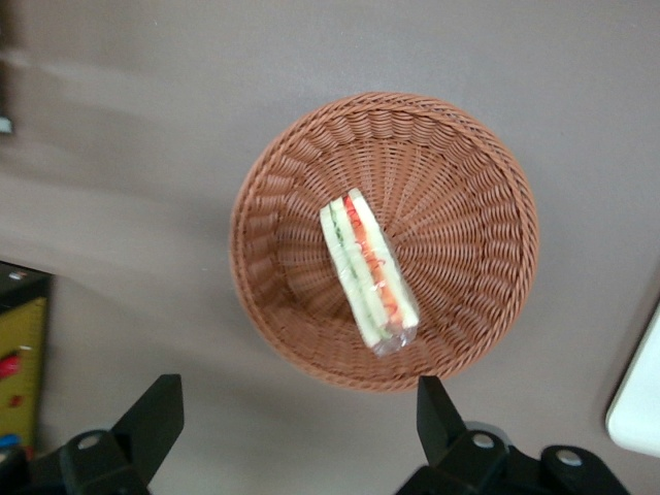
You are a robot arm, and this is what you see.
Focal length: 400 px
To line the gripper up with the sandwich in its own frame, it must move 0.004 m up.
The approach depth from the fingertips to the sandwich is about 0.185 m.
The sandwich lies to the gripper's right.
